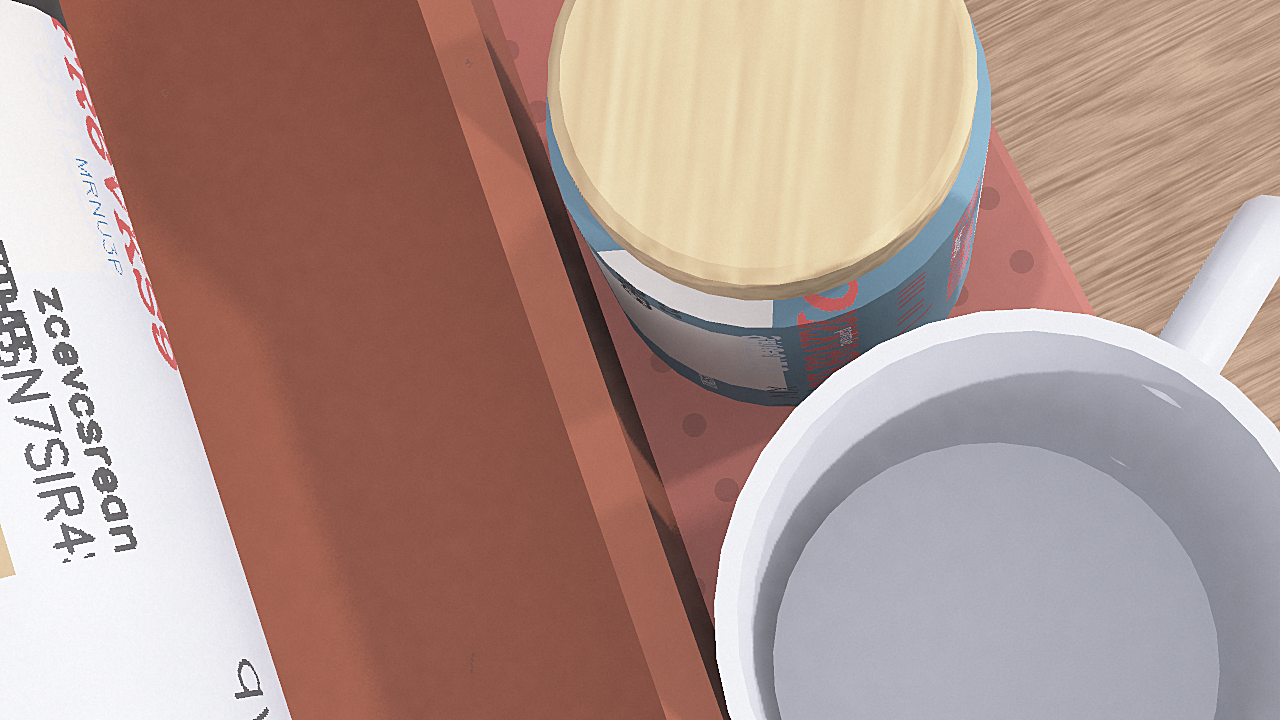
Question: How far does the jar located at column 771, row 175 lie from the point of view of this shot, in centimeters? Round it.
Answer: 35 centimeters.

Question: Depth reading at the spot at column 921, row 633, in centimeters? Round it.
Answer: 43 centimeters.

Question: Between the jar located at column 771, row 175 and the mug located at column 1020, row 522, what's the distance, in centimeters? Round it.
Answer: 11 centimeters.

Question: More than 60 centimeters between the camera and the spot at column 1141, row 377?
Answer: No.

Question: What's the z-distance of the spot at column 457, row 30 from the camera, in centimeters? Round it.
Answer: 38 centimeters.

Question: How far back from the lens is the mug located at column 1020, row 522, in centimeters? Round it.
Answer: 43 centimeters.

